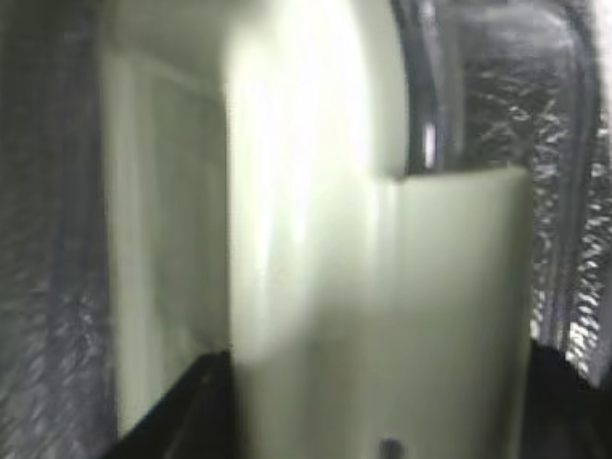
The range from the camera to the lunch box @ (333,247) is 9 cm.
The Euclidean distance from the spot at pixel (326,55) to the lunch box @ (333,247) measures 2 cm.
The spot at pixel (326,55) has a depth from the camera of 9 cm.
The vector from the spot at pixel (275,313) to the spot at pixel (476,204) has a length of 3 cm.
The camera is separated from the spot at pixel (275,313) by 10 cm.
